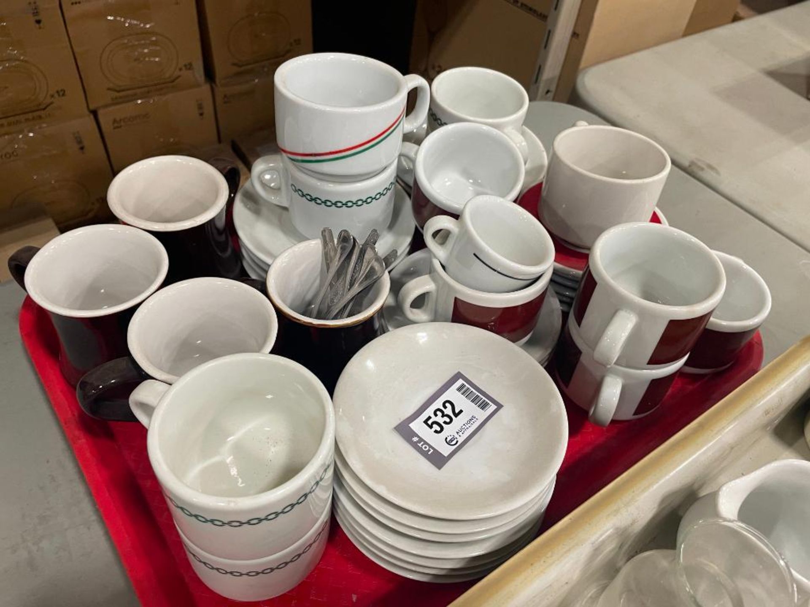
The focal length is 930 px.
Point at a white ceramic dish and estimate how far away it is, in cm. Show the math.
Location: (494, 444)
Edges: (335, 388), (564, 454)
Span in the image = √((564 - 335)² + (454 - 388)²) = 238 px
Real span ≈ 14.4 cm
Depth = focal length × real span / span in the image = 930 × 14.4 / 238 = 56.3 cm
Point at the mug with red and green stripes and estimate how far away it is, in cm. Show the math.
Location: (345, 112)
Edges: (275, 112), (426, 114)
Span in the image = √((426 - 275)² + (114 - 112)²) = 151 px
Real span ≈ 9.9 cm
Depth = focal length × real span / span in the image = 930 × 9.9 / 151 = 61.0 cm
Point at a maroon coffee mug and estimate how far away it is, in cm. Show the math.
Location: (91, 289)
Edges: (60, 368), (125, 226)
Span in the image = √((125 - 60)² + (368 - 226)²) = 156 px
Real span ≈ 10.3 cm
Depth = focal length × real span / span in the image = 930 × 10.3 / 156 = 61.4 cm
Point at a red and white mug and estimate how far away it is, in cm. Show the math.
Location: (475, 304)
Edges: (400, 294), (539, 312)
Span in the image = √((539 - 400)² + (312 - 294)²) = 140 px
Real span ≈ 9.2 cm
Depth = focal length × real span / span in the image = 930 × 9.2 / 140 = 61.1 cm
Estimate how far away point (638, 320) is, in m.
0.57
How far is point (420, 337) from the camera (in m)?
0.60
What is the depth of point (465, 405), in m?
0.58
